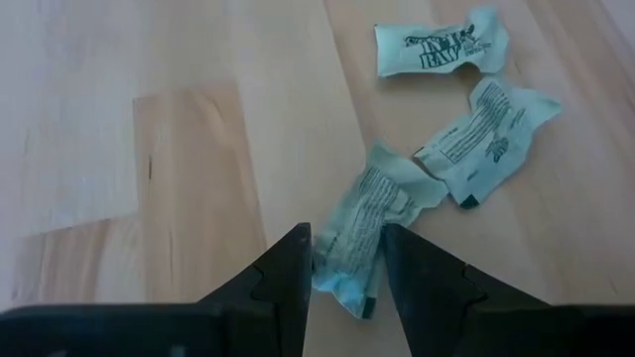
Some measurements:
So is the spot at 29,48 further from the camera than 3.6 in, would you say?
Yes
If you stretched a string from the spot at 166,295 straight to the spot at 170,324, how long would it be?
3.2 in
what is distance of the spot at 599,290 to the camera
4.3 in
